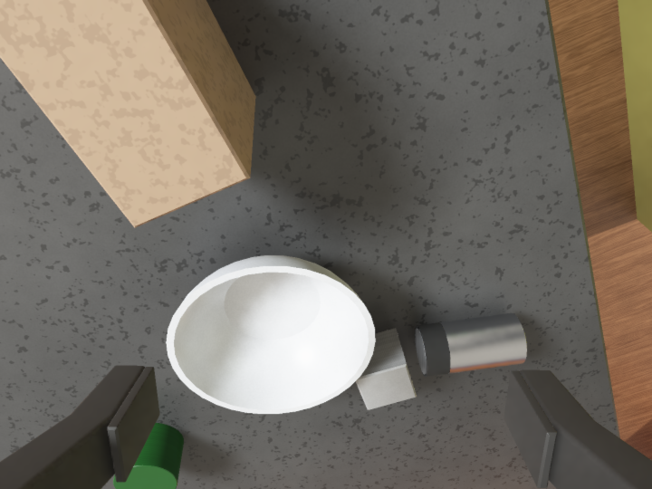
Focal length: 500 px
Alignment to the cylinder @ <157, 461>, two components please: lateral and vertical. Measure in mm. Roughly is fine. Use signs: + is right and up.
-94, -119
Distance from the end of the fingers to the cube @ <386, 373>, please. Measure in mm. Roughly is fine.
117
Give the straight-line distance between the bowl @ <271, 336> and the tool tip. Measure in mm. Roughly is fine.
125
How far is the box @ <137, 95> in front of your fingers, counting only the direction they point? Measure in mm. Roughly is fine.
9
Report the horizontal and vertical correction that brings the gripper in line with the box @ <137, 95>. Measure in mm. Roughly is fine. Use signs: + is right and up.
-46, +75
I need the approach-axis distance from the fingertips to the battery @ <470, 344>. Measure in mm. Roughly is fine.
104
